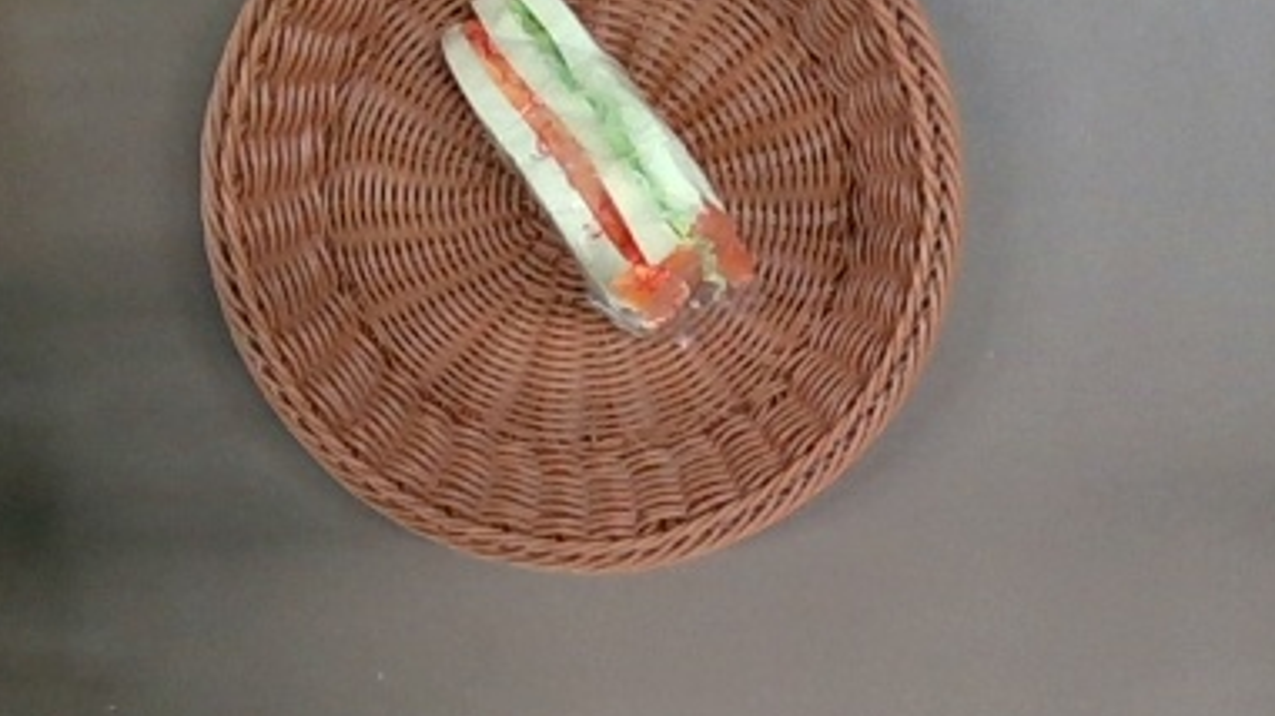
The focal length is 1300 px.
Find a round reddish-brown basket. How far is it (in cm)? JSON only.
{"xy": [413, 322], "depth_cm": 55.8}
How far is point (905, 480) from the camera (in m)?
0.586
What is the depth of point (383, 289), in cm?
55.6
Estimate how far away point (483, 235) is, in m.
0.545
